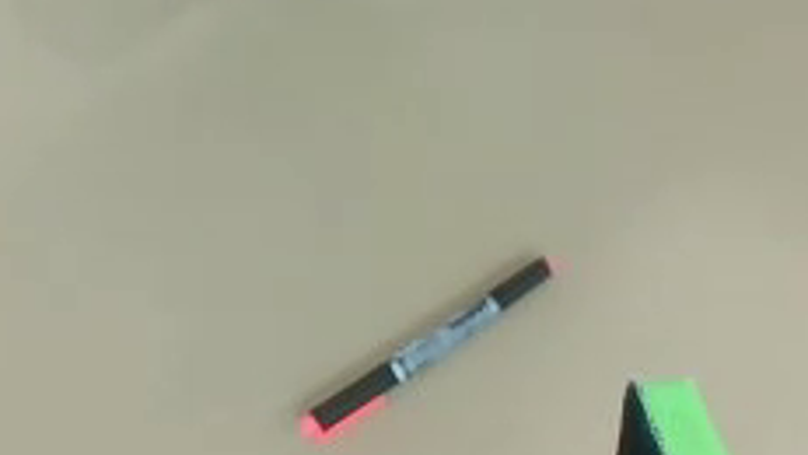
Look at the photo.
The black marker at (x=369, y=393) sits 53.9 cm from the camera.
